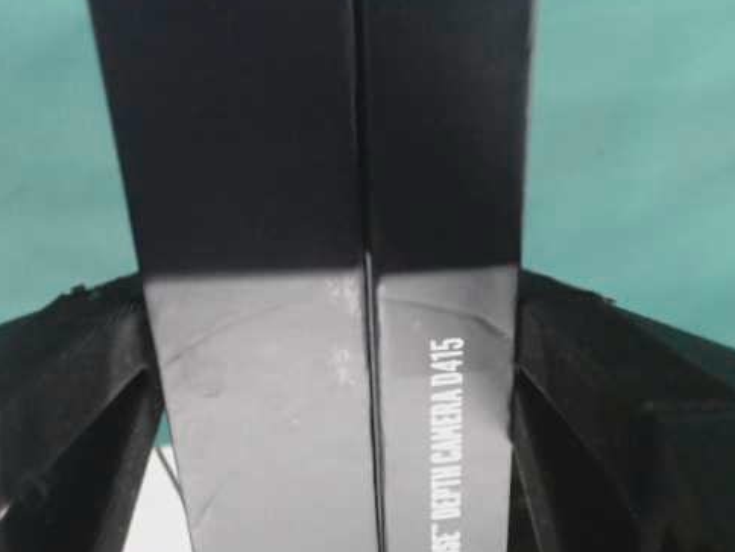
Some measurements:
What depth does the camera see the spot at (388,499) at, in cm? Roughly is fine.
approximately 15 centimetres
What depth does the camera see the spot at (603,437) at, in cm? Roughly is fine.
approximately 11 centimetres
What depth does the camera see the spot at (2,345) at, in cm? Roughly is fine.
approximately 11 centimetres
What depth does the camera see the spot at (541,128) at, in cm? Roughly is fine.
approximately 42 centimetres
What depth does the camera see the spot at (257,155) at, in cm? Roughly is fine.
approximately 12 centimetres
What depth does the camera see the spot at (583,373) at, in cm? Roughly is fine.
approximately 11 centimetres
